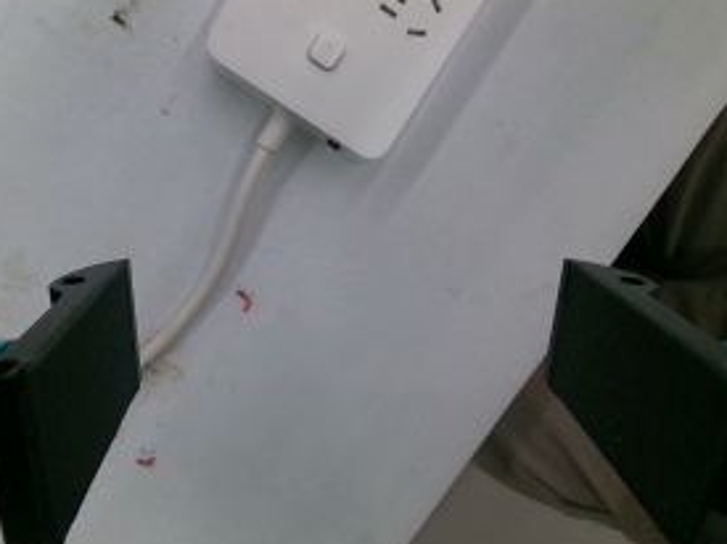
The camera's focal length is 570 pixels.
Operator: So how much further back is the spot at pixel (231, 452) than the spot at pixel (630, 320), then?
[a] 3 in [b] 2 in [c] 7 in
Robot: [c] 7 in
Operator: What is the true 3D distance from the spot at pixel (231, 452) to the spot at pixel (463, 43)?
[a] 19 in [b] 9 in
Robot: [b] 9 in
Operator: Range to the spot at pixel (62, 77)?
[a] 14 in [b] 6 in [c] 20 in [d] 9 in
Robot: [d] 9 in
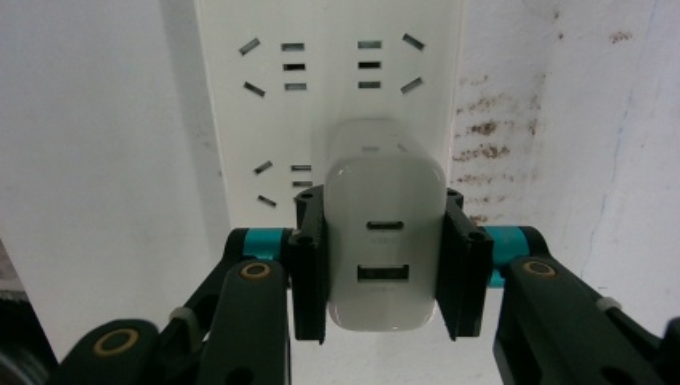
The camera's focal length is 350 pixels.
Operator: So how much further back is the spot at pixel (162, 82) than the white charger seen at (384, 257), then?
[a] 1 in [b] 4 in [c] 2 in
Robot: [c] 2 in
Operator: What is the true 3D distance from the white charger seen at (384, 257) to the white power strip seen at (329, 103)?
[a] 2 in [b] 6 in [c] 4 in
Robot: [a] 2 in
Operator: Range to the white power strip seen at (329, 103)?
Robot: 5 in.
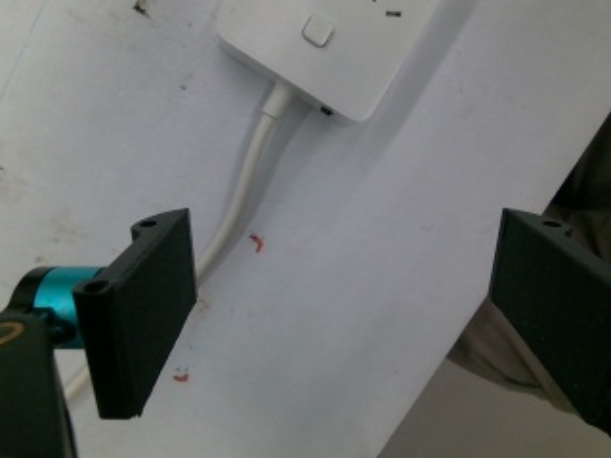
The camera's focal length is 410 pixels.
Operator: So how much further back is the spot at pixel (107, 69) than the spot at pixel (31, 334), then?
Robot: 6 in.
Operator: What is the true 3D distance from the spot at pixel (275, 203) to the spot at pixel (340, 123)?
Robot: 2 in.
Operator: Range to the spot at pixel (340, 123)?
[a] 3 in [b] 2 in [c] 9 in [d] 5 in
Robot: [c] 9 in
